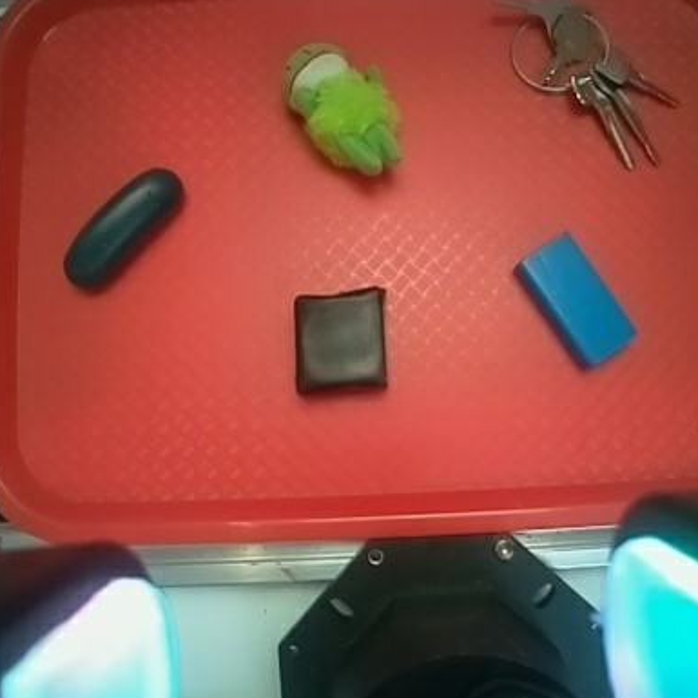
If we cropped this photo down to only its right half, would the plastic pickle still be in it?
no
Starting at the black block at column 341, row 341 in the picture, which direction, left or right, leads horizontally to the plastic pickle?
left
